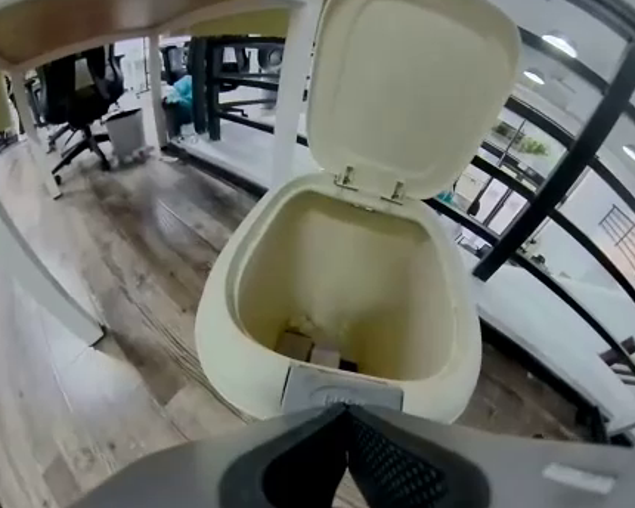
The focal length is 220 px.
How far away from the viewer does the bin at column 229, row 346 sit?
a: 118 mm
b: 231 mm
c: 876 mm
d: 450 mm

a: 118 mm

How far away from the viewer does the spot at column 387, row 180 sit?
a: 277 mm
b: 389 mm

a: 277 mm

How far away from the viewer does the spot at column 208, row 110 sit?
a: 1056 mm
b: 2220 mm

a: 1056 mm

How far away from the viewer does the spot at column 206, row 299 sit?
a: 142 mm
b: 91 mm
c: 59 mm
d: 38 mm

a: 142 mm

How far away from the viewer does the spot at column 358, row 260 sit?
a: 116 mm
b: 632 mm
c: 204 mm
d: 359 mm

d: 359 mm

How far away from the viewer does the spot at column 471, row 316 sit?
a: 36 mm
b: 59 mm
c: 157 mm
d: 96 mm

c: 157 mm

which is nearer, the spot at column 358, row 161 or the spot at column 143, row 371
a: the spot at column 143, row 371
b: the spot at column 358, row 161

b: the spot at column 358, row 161

